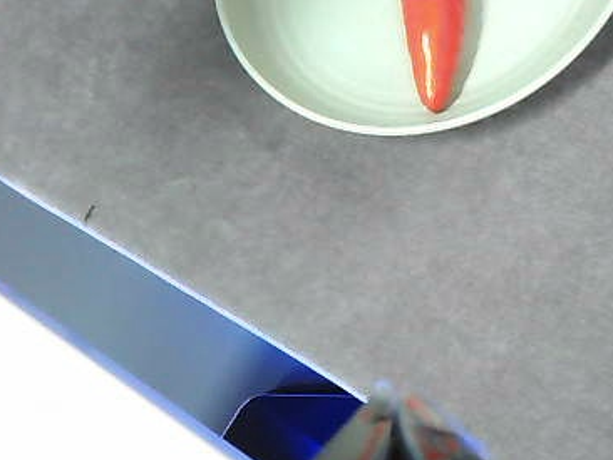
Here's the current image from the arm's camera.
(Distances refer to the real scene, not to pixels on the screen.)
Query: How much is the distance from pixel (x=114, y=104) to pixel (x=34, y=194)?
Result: roughly 6.2 centimeters
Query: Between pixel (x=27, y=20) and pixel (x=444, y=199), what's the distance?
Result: roughly 26.5 centimeters
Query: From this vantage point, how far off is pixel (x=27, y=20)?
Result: roughly 44.9 centimeters
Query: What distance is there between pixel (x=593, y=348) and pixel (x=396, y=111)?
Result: roughly 13.5 centimeters
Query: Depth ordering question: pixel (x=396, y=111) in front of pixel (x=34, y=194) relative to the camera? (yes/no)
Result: yes
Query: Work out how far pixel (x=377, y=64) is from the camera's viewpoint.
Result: roughly 35.6 centimeters
